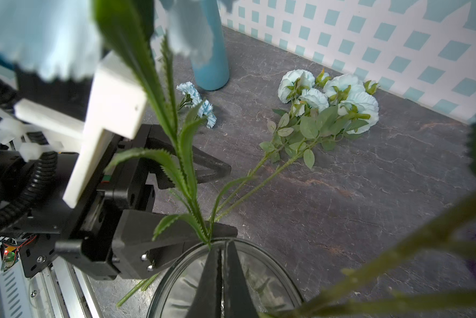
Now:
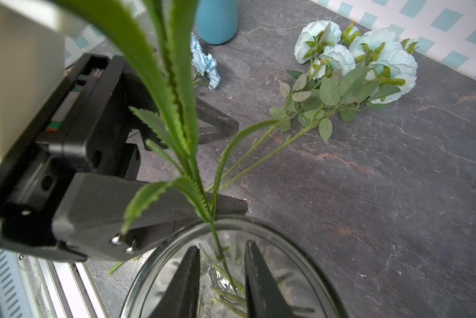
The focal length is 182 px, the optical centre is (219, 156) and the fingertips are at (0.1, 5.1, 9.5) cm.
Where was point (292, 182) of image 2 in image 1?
[285, 207]
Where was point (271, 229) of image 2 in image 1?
[254, 246]
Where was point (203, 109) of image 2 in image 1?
[204, 158]
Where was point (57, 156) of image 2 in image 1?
[109, 199]
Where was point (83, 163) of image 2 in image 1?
[125, 203]
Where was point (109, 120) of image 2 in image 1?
[139, 171]
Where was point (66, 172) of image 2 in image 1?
[111, 209]
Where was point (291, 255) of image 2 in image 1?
[268, 264]
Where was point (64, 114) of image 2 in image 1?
[112, 170]
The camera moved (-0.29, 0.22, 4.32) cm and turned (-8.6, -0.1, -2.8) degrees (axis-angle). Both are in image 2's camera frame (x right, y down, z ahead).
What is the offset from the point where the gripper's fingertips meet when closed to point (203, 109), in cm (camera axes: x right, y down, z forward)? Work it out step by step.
Match in image 1: (204, 158)
Lens distortion: small, but non-square pixels can throw off triangulation
Estimated depth ~ 13.1 cm
Right of the camera ~ -1.1 cm
Down from the camera ~ -3.1 cm
Offset = (right, down, depth) - fingertips = (-1.1, -3.1, 13.1) - (0.1, 5.1, 9.5) = (-1.2, -8.2, 3.6) cm
Between the fingers? no
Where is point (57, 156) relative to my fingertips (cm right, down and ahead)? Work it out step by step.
Match in image 1: (109, 199)
Lens distortion: small
Without the rotation = (109, 199) rotated by (8.6, 0.1, 2.8) degrees = (111, 166)
Shift in x = 111 - 57 = 54 px
Pixels from centre = 111 - 219 = -108 px
Depth = (focal length * move right - pixels from centre * move ahead) / shift = (182 * (-0.29) - (-108) * 4.32) / 54 = (-52.78 - (-466.56)) / 54 = 413.78 / 54 = 7.7 cm
Right of the camera = (x - centre x) * depth / focal length = (57 - 219) * 7.7 / 182 = -6.9 cm
Down from the camera = (y - centre y) * depth / focal length = (156 - 156) * 7.7 / 182 = 0.0 cm
Offset = (right, down, depth) - fingertips = (-6.9, 0.0, 7.7) - (0.1, 5.1, 9.5) = (-7.0, -5.1, -1.8) cm
Between the fingers? no
